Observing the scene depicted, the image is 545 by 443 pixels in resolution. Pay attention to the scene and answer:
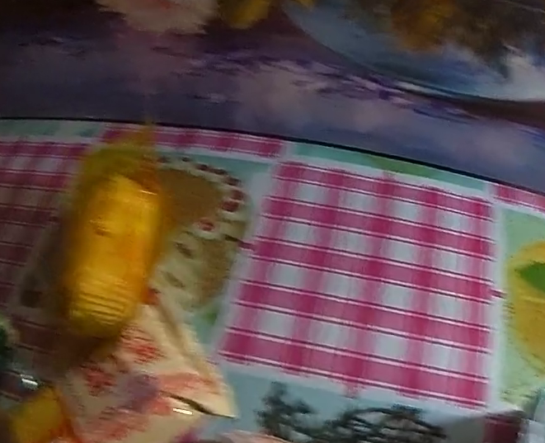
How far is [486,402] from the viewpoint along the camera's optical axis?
200 mm

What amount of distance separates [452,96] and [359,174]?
2.70 inches

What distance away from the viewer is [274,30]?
0.855 feet

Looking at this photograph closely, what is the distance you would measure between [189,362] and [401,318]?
100mm

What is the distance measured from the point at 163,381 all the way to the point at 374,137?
17.9 cm

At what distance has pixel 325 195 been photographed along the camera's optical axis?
0.272 metres

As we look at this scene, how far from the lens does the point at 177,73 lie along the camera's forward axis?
29.1cm

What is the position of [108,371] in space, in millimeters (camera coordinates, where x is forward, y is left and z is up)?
(183, 64, -56)

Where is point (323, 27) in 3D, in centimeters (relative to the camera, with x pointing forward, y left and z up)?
(25.3, -2.5, 10.3)

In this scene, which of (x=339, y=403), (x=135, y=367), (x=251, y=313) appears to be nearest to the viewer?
(x=135, y=367)

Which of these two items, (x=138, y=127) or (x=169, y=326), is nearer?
(x=169, y=326)

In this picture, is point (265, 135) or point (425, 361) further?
point (265, 135)

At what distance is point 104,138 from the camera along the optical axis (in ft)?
1.036

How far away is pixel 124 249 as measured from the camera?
216 mm

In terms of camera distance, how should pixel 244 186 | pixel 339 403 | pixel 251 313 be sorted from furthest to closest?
pixel 244 186
pixel 251 313
pixel 339 403

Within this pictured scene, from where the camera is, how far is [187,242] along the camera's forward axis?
0.259 metres

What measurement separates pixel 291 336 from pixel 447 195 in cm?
12.1

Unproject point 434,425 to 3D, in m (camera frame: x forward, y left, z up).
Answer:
(0.195, -0.070, -0.085)

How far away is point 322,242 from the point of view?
0.836ft

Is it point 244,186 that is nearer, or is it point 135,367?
point 135,367

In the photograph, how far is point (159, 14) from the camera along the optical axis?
0.885 feet

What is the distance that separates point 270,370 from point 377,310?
58 millimetres

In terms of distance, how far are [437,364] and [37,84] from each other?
30.6 cm
